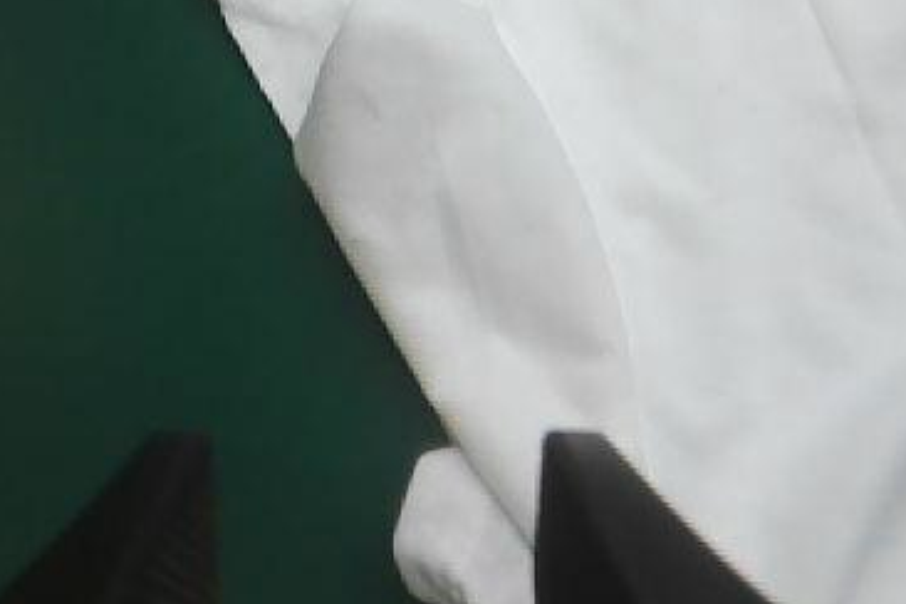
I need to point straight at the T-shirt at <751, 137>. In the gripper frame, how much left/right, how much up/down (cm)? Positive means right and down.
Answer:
(10.7, 3.4)
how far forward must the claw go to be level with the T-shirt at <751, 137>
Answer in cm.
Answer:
22.6
